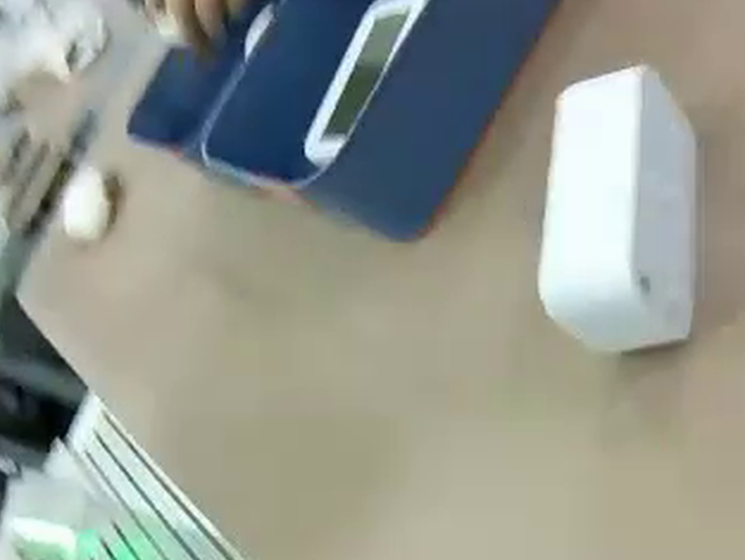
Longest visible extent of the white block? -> approx. 5.5 in
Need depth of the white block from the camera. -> approx. 14.7 in
